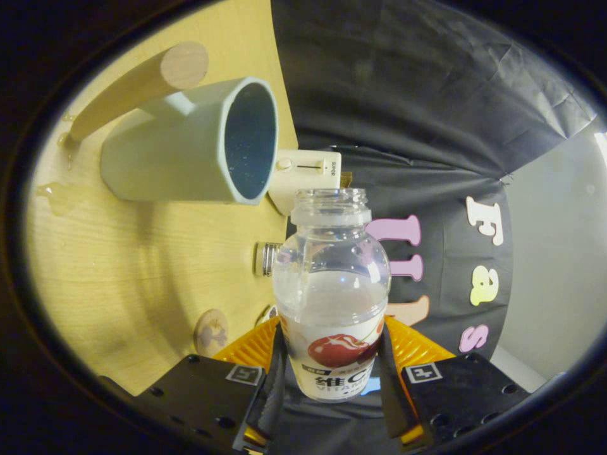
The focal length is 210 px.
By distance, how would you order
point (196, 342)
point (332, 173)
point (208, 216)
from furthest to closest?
point (332, 173), point (208, 216), point (196, 342)

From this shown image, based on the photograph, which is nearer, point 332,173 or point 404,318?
point 332,173

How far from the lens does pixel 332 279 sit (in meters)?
0.089

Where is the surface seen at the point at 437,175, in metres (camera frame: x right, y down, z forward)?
(0.723, -0.346, 0.941)

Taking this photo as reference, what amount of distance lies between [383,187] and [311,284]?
93.9 centimetres

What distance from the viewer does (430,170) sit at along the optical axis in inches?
37.47

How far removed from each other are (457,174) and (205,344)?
1387mm

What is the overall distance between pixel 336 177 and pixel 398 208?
55.8 cm

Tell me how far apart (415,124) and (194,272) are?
104.3 centimetres

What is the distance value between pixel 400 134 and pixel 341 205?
3.319 feet

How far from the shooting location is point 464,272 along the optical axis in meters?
0.757

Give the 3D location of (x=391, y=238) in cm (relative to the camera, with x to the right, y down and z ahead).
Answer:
(37.6, 5.3, 83.1)

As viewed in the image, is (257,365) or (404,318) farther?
(404,318)

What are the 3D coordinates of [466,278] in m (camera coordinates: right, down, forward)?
(0.782, 0.282, 0.747)

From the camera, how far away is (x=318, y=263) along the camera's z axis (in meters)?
0.092

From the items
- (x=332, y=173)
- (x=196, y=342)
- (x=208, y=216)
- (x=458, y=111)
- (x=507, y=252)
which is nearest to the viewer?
(x=196, y=342)

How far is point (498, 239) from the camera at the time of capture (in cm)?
80.1

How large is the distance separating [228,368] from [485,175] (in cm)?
157.8

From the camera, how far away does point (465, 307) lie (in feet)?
2.306

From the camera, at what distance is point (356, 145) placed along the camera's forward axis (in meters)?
0.958

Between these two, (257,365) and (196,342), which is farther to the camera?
(196,342)

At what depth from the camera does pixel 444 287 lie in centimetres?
74.2

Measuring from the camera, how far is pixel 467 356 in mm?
52
